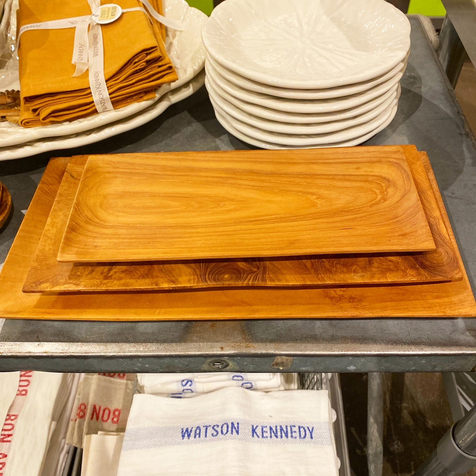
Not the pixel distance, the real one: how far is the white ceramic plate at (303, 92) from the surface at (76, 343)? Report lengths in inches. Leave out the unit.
13.5
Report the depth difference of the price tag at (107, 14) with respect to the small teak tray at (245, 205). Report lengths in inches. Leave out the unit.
6.4
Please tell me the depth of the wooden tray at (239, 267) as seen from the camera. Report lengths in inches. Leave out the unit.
24.8
